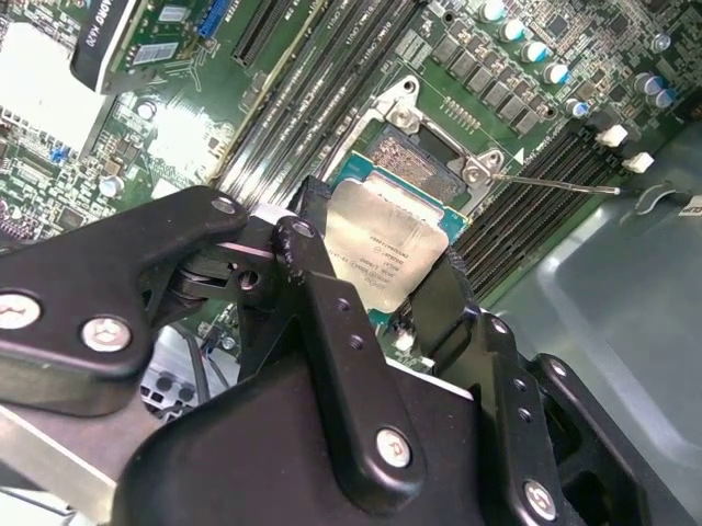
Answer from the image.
**Okay, the surface at <315, 395> versus the surface at <144, 143>: which one's closer to the camera?**
The surface at <315, 395>

**Okay, the surface at <327, 161> versus the surface at <562, 372>: which one's closer to the camera?**
The surface at <562, 372>

**Okay, the thin retention lever at <548, 183> versus the surface at <123, 69>: which one's closer to the camera?**
The surface at <123, 69>

